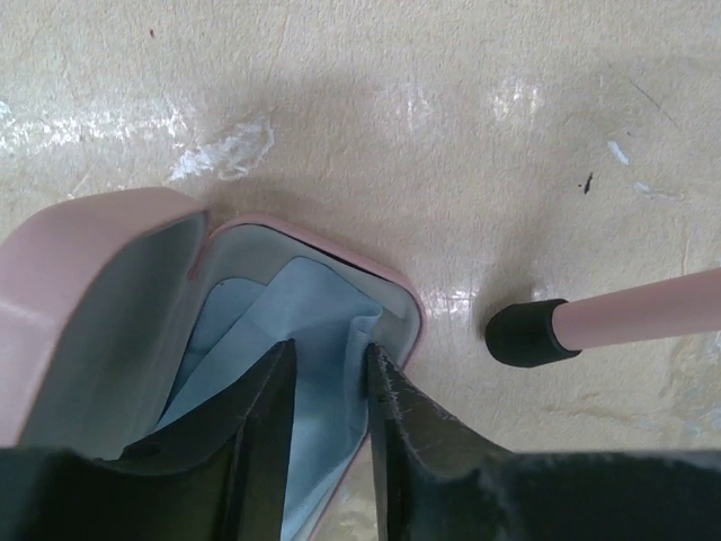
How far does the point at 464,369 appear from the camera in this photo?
16.4cm

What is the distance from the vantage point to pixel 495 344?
0.15 meters

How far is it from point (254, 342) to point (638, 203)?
12.7 centimetres

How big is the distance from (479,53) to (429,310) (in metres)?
0.08

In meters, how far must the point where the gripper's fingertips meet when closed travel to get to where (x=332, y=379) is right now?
0.008

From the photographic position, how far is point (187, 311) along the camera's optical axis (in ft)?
0.45

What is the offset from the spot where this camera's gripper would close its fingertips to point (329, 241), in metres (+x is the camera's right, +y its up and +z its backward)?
(0.000, 0.034, 0.000)

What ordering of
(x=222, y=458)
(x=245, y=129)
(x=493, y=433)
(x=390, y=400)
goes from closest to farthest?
(x=222, y=458) → (x=390, y=400) → (x=245, y=129) → (x=493, y=433)

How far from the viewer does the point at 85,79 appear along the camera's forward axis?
0.13 metres

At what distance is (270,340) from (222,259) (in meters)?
0.03

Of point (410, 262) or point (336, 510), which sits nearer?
point (410, 262)

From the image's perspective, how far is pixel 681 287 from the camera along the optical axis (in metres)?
0.11

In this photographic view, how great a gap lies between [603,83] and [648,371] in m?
0.10

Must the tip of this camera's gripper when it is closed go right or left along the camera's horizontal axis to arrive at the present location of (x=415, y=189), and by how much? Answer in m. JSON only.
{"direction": "right", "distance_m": 0.026}

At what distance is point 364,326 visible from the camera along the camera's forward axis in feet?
0.48

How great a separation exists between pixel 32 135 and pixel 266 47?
0.07 metres

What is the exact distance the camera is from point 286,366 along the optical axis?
0.12 meters

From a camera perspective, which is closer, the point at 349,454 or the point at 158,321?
the point at 158,321

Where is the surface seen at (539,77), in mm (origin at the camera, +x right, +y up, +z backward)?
(52, 56, -141)

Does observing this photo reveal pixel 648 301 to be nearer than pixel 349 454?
Yes

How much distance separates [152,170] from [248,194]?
0.03 metres

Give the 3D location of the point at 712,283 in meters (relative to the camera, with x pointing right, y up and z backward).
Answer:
(0.073, -0.003, -0.101)

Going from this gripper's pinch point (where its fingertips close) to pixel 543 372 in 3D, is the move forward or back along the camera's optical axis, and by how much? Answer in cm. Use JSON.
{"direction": "forward", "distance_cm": 1.9}

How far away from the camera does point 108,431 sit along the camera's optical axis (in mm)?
103

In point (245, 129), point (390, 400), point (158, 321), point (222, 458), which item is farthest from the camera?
point (245, 129)

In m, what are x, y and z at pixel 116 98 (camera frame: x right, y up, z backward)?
(-0.069, 0.048, -0.135)

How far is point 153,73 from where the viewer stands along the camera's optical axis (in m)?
0.13
